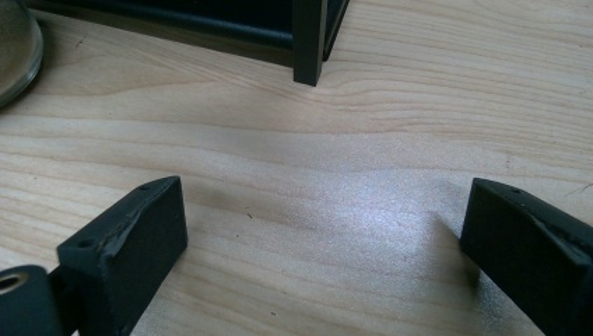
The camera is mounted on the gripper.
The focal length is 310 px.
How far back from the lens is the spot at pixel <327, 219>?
60 millimeters.
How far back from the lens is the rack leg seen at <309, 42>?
65 millimeters.
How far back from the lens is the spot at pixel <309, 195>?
63 millimeters.
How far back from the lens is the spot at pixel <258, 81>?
77 millimeters.
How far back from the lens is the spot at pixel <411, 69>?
80 millimeters.
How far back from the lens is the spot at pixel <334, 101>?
75 millimeters.
